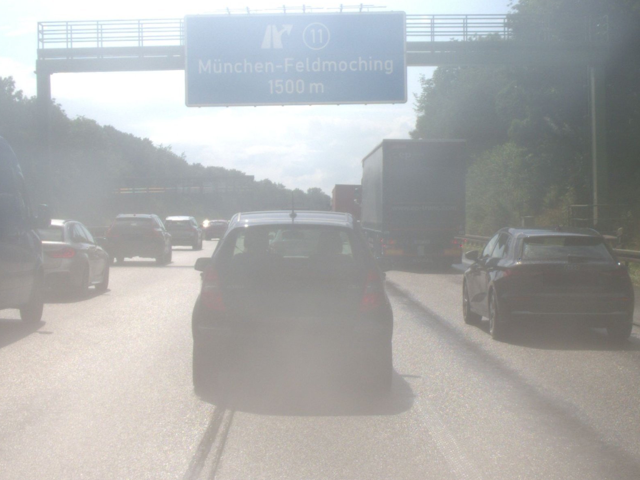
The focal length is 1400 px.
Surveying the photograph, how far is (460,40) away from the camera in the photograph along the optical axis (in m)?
50.6

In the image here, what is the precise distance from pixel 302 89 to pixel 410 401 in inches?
1550

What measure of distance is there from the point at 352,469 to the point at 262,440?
1.12m

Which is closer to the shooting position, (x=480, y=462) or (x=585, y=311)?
(x=480, y=462)

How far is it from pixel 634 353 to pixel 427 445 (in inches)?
282

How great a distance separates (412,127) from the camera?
42.5 metres

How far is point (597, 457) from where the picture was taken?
8.96 m

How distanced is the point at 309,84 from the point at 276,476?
140ft

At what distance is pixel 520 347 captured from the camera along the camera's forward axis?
54.3 ft

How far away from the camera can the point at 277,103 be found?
5039 cm

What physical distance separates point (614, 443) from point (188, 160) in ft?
138

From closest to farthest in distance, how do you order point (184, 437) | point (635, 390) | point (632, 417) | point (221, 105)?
point (184, 437) → point (632, 417) → point (635, 390) → point (221, 105)

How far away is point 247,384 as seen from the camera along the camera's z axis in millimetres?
11649

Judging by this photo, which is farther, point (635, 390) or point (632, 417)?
point (635, 390)

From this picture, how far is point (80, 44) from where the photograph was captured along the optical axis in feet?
166

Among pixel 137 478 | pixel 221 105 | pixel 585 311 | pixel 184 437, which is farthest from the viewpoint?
pixel 221 105

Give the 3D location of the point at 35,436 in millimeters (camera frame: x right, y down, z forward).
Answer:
(-1997, 1366, 9796)

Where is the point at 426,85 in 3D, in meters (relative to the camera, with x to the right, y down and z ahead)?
(3.85, -5.53, 50.39)

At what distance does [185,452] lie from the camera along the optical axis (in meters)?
8.93

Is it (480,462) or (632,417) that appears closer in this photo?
(480,462)

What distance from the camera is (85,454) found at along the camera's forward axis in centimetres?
901

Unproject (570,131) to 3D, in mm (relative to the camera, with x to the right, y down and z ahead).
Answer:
(13615, -5875, 75939)

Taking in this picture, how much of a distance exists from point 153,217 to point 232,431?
35.1 m
